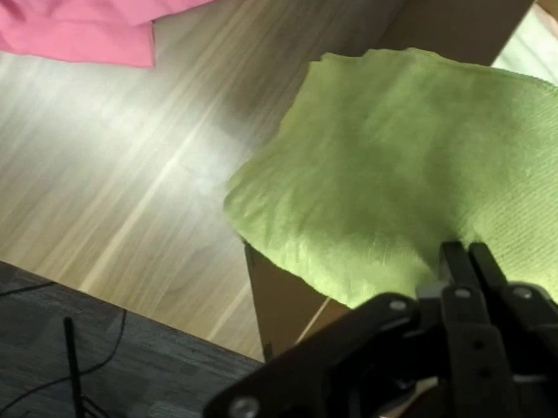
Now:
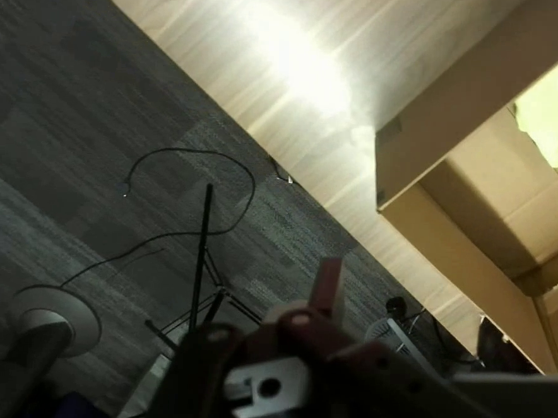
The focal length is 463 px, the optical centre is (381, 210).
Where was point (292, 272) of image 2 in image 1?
[199, 377]
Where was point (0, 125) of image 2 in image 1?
out of view
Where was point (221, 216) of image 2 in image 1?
[92, 348]
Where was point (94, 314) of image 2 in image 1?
out of view
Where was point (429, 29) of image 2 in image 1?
[270, 115]
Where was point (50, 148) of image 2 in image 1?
out of view
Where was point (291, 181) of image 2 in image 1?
hidden
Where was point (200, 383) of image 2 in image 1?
on the gripper
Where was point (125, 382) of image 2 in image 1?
out of view
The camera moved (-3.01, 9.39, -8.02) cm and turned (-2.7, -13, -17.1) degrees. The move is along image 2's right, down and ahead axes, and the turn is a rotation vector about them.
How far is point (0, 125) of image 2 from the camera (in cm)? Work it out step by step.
Match in image 1: out of view, so can't triangulate
Depth by eye ≈ 140.1 cm
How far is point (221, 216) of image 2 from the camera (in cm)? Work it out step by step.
Match in image 1: (92, 348)
Lens distortion: small
Corrected for the turn = (92, 348) rotated by (2.7, 13, 17.1) degrees = (202, 246)
Parallax in y = 246 - 216 = 30 px
Pixels from centre = 246 - 210 = 36 px
Depth = (focal length × move down - pixels from centre × move ahead) / parallax = (463 × 9.39 - 36 × (-8.02)) / 30 = (4347.57 - (-288.72)) / 30 = 4636.29 / 30 = 154.5 cm
